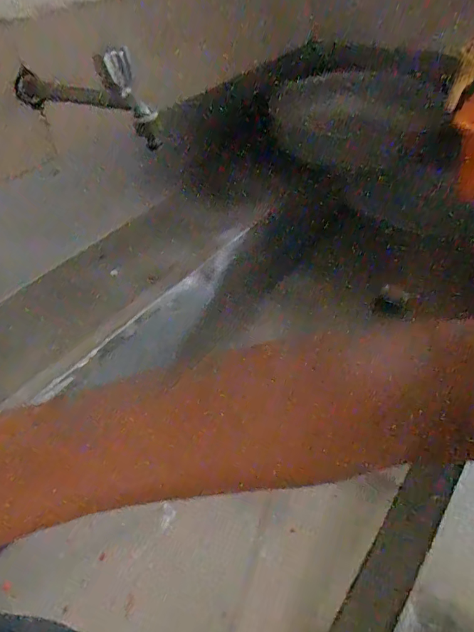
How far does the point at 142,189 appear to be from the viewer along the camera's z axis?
2.072 ft

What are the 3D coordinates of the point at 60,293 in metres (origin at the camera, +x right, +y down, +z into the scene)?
(-0.326, -0.041, 0.774)

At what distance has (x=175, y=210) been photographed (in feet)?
2.15

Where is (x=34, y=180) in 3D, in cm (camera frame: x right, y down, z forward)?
(-32.2, -21.5, 66.7)

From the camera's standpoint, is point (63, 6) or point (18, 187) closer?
point (63, 6)

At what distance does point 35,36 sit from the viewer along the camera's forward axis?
546 millimetres

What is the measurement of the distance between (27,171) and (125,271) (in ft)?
0.71

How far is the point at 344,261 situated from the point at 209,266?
236mm

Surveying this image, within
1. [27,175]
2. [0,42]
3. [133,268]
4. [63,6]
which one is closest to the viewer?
[63,6]

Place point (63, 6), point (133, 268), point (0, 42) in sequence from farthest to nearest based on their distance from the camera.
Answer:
point (133, 268) > point (0, 42) > point (63, 6)

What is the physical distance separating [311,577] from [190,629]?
174 millimetres

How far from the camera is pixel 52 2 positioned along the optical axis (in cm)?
50.8

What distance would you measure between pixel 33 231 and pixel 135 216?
18.3 centimetres

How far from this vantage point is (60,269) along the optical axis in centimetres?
75.1

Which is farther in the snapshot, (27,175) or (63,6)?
(27,175)

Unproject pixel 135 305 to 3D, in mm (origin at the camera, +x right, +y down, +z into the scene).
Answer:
(-192, -21, 792)

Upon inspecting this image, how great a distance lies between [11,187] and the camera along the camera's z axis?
67.4cm

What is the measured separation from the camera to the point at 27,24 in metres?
0.54

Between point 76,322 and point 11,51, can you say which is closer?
point 11,51

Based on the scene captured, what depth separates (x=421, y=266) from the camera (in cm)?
82.6

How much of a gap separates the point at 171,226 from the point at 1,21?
0.34 m

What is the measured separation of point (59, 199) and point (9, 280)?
18.6 centimetres

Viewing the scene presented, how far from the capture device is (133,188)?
638 mm
